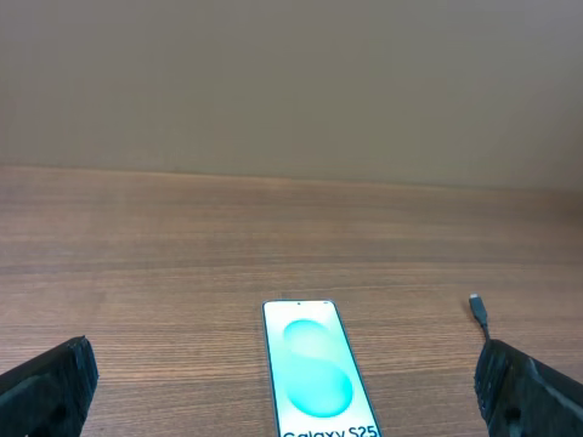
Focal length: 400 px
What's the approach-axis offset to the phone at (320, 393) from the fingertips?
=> 0.132 meters
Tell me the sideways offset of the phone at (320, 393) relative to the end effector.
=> 0.021 meters right
